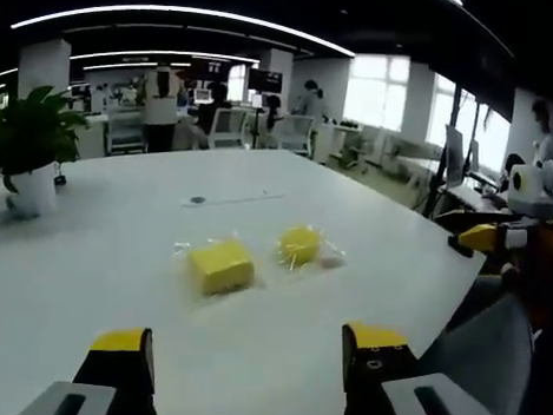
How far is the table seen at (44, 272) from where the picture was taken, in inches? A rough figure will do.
around 11 inches

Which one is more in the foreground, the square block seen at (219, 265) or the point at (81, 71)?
the square block seen at (219, 265)

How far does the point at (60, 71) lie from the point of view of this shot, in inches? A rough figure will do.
around 123 inches

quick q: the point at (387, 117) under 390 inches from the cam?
yes

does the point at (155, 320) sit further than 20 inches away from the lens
no

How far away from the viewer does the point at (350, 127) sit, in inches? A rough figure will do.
around 186 inches

